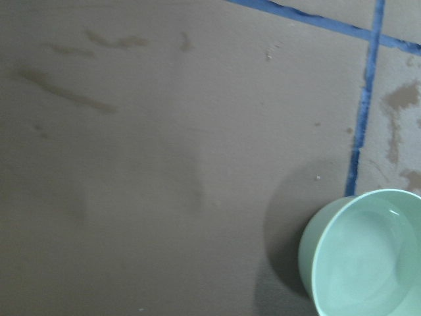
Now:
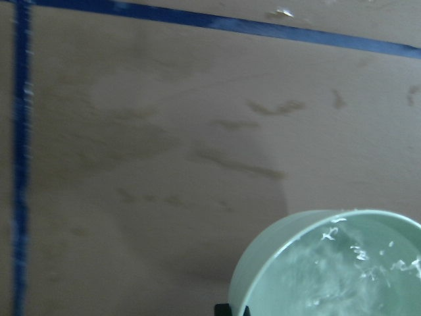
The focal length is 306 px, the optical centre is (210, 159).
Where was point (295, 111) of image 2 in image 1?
[136, 47]
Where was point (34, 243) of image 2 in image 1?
out of view
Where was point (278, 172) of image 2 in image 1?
[110, 107]
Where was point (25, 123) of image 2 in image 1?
out of view
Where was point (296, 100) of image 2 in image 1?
[138, 36]
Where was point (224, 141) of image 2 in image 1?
[52, 65]
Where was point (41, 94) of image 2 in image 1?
out of view
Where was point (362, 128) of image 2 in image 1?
[212, 77]
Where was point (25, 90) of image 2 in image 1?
out of view
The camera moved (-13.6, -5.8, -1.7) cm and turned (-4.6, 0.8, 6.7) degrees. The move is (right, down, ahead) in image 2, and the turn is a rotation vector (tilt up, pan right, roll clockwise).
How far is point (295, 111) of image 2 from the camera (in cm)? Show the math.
Match in image 1: (136, 47)
Lens distortion: small
Without the rotation = (136, 47) rotated by (4.6, -0.8, -6.7) degrees = (114, 28)
Parallax in x = 114 − 295 = -181 px
Pixels from centre = 114 − 210 = -96 px
Depth = (focal length × move right − pixels from centre × move ahead) / parallax = (306 × (-13.6) − (-96) × (-1.7)) / (-181) = (-4161.6 − 163.2) / (-181) = -4324.8 / (-181) = 23.9 cm
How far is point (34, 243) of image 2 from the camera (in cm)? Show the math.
Match in image 1: out of view, so can't triangulate
Depth by eye ≈ 20.9 cm
